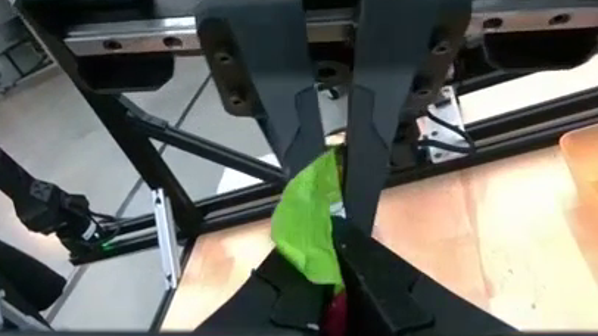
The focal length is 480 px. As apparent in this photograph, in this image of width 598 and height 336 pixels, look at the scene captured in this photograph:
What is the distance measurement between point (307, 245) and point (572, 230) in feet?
1.648

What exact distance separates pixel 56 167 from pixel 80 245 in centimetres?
347.0

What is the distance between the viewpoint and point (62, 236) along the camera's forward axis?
84.5 centimetres

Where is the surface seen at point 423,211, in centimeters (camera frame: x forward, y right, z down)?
(61.5, 15.7, 5.5)

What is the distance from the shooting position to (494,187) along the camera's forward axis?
1.955 feet

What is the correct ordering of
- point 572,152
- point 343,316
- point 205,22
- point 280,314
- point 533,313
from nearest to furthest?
point 280,314 → point 343,316 → point 205,22 → point 533,313 → point 572,152

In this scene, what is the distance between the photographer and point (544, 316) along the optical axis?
442 mm

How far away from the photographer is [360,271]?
7.7 centimetres

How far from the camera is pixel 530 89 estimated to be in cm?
70.8

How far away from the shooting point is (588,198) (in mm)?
518

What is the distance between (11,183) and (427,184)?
0.660 m

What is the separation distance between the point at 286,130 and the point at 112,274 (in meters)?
2.530

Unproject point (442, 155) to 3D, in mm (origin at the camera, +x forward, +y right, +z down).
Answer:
(652, 193, -17)

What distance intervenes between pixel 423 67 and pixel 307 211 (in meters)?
0.073

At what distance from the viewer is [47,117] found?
504.7cm

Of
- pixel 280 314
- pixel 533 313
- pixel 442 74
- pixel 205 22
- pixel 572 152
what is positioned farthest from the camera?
pixel 572 152

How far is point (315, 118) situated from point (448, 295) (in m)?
0.069

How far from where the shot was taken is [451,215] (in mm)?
587

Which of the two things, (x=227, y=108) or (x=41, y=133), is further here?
(x=41, y=133)

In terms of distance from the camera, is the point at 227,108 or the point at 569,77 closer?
the point at 227,108

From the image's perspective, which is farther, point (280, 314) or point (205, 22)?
point (205, 22)

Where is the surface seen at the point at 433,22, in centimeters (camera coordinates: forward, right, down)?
(12.8, 3.6, -3.9)

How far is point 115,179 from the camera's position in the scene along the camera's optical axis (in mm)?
3218
